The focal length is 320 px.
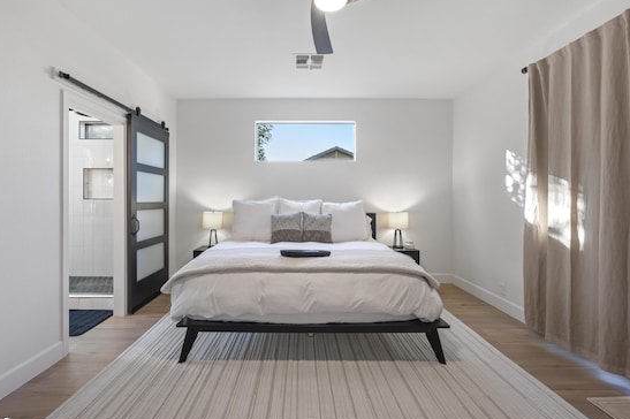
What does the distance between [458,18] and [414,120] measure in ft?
6.70

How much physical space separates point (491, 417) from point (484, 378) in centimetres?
40

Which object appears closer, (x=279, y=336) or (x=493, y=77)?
(x=279, y=336)

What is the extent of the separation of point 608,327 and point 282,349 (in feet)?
6.93

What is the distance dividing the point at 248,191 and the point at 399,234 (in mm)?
2111

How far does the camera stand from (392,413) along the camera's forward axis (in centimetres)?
175

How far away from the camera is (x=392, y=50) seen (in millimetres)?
2984

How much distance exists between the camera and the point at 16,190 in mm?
1849

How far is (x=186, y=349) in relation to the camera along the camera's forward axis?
7.29ft

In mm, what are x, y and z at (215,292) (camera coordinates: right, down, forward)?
(-679, 566, 2191)

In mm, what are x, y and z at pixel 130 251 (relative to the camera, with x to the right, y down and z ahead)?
(-1824, 412, 3121)

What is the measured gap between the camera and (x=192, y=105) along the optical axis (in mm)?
4347

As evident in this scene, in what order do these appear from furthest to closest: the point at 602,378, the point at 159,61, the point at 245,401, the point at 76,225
1. the point at 76,225
2. the point at 159,61
3. the point at 602,378
4. the point at 245,401

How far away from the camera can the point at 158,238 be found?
149 inches

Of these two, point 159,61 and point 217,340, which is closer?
point 217,340

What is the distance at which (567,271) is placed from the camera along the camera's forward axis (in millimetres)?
2504

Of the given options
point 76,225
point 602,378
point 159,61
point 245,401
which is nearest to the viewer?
point 245,401

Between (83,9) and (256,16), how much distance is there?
4.11ft

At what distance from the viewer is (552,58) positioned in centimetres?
262

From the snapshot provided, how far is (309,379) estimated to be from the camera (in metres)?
2.06

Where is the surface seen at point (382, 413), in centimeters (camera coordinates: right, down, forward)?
(35, 107, 175)

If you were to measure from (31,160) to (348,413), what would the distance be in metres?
2.41

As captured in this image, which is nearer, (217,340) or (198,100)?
(217,340)
